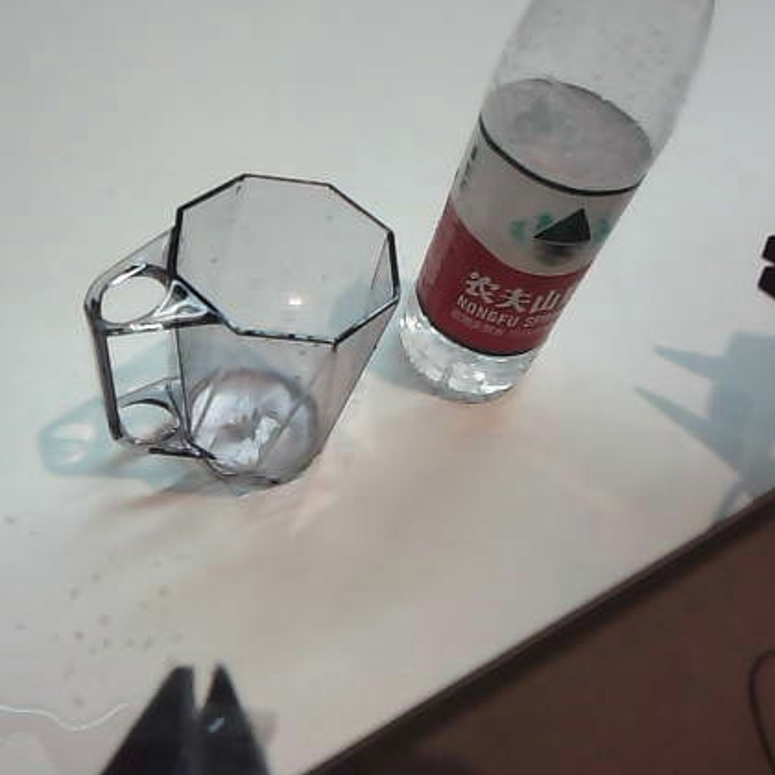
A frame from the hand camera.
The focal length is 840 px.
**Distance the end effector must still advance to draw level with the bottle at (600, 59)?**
Something like 208 millimeters.

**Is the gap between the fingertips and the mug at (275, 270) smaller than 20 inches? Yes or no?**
Yes.

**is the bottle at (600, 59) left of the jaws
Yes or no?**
No.

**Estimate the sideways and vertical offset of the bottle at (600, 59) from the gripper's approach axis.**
Move 105 millimeters right and 36 millimeters up.

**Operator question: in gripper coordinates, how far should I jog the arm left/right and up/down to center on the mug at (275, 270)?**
The gripper should go 5 millimeters right and 44 millimeters down.

